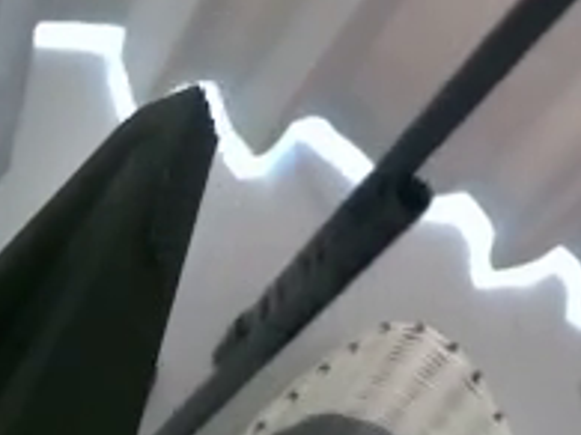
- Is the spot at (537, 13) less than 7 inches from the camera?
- No.
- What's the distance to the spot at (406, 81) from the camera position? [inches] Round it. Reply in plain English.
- Looking through the camera, the spot at (406, 81) is about 53 inches away.
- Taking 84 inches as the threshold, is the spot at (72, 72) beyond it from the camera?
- No.
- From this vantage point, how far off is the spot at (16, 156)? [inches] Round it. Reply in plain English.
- Looking through the camera, the spot at (16, 156) is about 52 inches away.
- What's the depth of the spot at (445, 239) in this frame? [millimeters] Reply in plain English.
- The spot at (445, 239) sits 1517 millimeters from the camera.
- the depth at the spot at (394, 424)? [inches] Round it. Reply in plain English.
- The range from the camera to the spot at (394, 424) is 38 inches.
